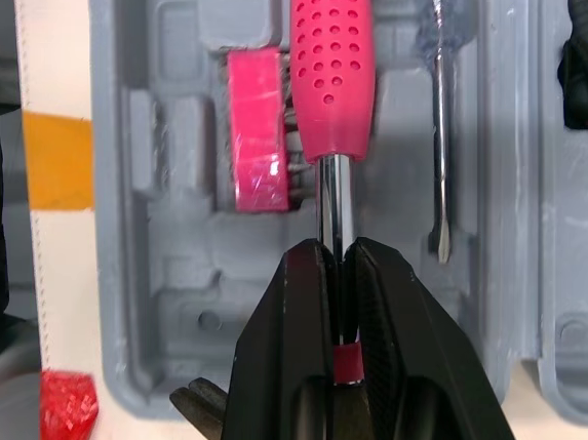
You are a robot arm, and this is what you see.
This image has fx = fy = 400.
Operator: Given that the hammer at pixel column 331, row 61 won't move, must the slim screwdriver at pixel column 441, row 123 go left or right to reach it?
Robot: Left
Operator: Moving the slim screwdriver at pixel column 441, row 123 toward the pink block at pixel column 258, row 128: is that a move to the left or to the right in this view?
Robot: Left
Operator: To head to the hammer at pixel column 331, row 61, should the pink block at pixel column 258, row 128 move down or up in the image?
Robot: Up
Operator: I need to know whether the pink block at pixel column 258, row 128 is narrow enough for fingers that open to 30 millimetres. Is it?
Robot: Yep
